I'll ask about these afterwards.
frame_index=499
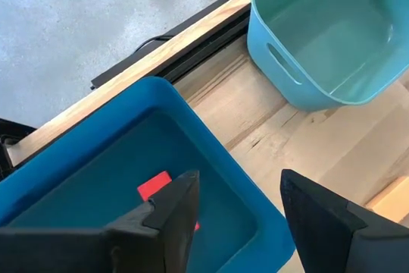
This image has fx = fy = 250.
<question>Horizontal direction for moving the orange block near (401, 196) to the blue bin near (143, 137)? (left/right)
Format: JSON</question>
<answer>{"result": "left"}</answer>
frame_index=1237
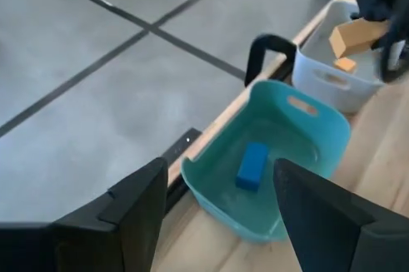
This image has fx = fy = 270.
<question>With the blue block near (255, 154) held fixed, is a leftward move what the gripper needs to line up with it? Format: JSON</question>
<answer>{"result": false}</answer>
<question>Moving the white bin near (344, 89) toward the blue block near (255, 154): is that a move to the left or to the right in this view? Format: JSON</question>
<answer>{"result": "left"}</answer>
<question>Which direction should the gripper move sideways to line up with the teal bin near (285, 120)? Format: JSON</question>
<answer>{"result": "right"}</answer>
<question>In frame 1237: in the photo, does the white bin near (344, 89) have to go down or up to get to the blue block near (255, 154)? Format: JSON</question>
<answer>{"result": "down"}</answer>
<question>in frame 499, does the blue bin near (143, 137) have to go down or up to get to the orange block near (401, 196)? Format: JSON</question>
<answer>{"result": "down"}</answer>
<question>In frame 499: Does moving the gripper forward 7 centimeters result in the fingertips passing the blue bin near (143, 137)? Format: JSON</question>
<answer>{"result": false}</answer>
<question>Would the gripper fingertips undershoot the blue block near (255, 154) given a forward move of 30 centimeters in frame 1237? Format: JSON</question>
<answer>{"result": false}</answer>
